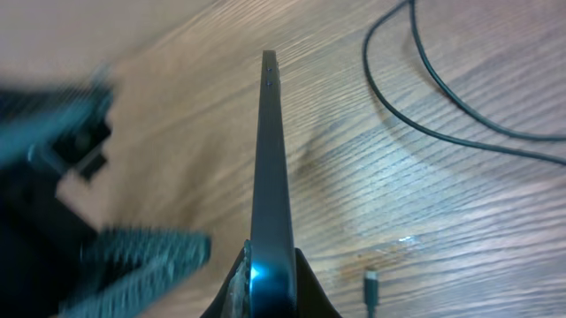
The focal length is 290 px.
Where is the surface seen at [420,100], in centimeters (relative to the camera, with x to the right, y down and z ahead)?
(13.7, -5.6, 27.8)

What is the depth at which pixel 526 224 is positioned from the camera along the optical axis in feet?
0.734

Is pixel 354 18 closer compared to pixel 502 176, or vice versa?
pixel 502 176

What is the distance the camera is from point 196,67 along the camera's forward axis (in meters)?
0.397

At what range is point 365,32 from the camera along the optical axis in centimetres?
32.1

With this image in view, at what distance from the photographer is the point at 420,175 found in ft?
0.853

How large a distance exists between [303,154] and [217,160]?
0.345 feet

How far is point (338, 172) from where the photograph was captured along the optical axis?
0.940ft

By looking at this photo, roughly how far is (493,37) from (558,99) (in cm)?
7.9

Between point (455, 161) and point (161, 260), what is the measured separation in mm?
246

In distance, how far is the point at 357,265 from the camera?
0.257 meters

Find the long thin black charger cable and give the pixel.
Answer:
(364, 53)

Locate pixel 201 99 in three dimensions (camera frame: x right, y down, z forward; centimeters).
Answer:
(-10.4, -7.7, 37.8)

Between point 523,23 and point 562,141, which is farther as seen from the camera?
point 523,23

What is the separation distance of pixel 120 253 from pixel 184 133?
244mm

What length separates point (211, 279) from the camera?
0.301 metres

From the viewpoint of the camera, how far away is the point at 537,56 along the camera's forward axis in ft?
0.833

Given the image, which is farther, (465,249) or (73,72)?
(73,72)
